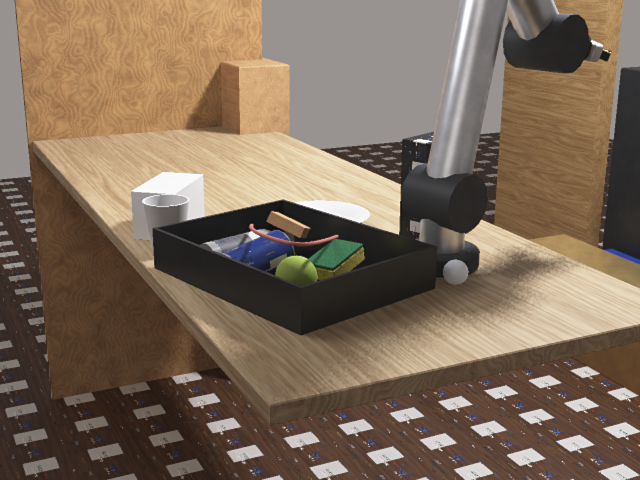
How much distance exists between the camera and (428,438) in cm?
273.3

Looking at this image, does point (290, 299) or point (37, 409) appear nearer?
point (290, 299)

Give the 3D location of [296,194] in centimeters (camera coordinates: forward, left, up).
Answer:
(212.8, 5.5, 10.6)

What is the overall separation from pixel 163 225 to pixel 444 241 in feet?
1.680

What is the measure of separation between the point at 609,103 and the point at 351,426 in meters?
2.012

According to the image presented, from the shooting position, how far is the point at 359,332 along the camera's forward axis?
135.8 centimetres

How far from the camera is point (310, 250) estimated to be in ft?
5.643

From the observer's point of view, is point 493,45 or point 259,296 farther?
point 493,45

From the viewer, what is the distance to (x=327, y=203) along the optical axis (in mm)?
1977

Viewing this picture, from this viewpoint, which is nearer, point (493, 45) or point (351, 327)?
point (351, 327)

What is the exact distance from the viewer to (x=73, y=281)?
2.876 metres

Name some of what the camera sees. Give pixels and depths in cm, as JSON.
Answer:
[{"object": "ball", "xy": [455, 272], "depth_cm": 153.1}]

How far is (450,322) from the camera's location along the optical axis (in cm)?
139.7

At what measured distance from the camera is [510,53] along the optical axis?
165.7 centimetres

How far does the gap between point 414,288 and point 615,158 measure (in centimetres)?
218.0

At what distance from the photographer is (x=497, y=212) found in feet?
15.374

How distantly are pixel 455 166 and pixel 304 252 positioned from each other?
1.096ft

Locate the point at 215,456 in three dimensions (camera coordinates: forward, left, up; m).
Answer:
(2.629, 0.302, -0.625)
